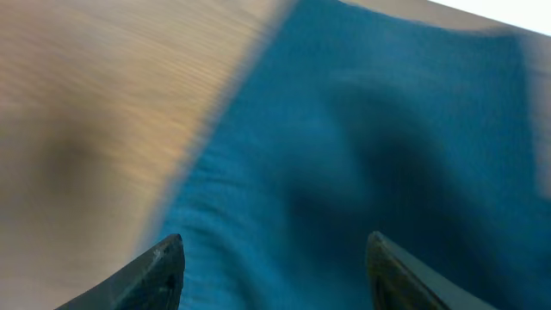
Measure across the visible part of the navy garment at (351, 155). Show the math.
Physical size ~ 32.0 cm
Edge pixels: (201, 155), (534, 155)
Apparent size = 534 - 201 = 333 px
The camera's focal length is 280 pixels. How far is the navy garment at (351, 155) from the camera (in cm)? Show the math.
Distance from the camera = focal length * physical size / apparent size = 280 * 32.0 / 333 = 26.9 cm
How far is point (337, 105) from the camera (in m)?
0.286
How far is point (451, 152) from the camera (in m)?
0.267
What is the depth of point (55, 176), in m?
0.247
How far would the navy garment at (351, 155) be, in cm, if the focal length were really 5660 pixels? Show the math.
Distance from the camera = focal length * physical size / apparent size = 5660 * 32.0 / 333 = 543.9 cm
